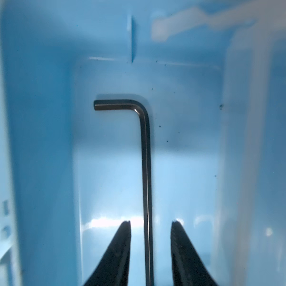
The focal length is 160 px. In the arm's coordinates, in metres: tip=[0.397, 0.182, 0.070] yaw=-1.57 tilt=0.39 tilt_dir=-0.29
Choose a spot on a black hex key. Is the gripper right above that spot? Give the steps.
Black hex key: pixel (146, 153)
Spot straight below the gripper: (142, 191)
Gap right in the picture ≈ 0.003 m
Gap up in the picture ≈ 0.034 m
Picture right, in the arm's axes = (cos(yaw), sin(yaw)) = (cos(-1.57), sin(-1.57)) = (0.001, -1.000)
Picture up, in the arm's axes = (-sin(yaw), cos(yaw)) = (1.000, 0.001)
Move = gap right × picture right + gap up × picture up = 0.003 × (0.001, -1.000) + 0.034 × (1.000, 0.001) = (0.034, -0.003) m
New position = tip + move = (0.397, 0.182) + (0.034, -0.003) = (0.431, 0.179) m
Distance to move = √(0.034² + (-0.003)²) = 0.034 m
Lined up (within 0.02 m)? 0.034 ≥ 0.02, so no
